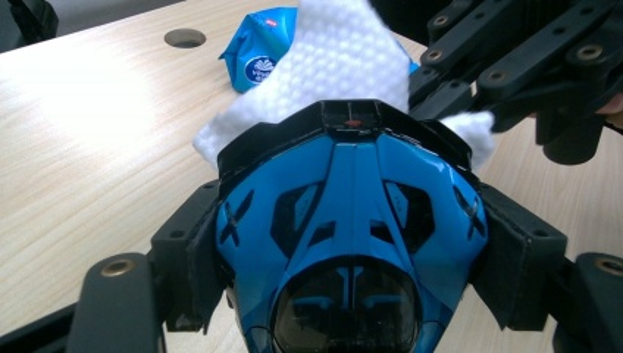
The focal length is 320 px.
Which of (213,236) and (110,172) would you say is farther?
(110,172)

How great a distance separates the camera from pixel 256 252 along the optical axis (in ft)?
0.233

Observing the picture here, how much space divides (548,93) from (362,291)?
0.088m

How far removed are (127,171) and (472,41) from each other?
0.837 ft

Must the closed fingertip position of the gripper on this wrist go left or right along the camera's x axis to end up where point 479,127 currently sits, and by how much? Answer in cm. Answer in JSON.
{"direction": "right", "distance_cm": 4.4}

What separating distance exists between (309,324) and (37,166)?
27.8 cm

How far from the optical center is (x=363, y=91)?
11.2cm

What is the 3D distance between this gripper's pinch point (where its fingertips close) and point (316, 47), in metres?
0.053

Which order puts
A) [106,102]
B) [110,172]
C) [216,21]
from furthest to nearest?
1. [216,21]
2. [106,102]
3. [110,172]

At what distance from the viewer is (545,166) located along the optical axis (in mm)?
338

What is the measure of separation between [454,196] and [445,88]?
54mm

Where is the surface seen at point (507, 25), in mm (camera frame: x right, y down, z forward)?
(75, -57, 120)

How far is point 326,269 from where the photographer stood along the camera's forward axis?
0.069 metres

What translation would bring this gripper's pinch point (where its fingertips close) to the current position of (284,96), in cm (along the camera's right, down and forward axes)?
(-2.0, -3.5, 0.2)

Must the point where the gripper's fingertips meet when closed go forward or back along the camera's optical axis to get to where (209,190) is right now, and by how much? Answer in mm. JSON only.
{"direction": "back", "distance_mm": 23}

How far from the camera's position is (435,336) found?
7.8 centimetres

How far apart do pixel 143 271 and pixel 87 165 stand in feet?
0.797

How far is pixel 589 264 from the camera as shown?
0.061 metres

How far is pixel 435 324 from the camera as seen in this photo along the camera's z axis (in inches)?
3.04

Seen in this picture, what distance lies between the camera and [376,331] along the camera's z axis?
7.2 centimetres

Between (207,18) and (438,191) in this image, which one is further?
(207,18)

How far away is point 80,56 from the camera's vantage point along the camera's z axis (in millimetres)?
342

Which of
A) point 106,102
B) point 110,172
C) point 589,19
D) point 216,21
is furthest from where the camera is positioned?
point 216,21

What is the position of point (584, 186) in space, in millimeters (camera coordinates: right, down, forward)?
(284, 11, 327)

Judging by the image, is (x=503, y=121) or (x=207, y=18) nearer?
(x=503, y=121)

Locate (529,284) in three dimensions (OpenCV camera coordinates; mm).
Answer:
(46, 23, 66)
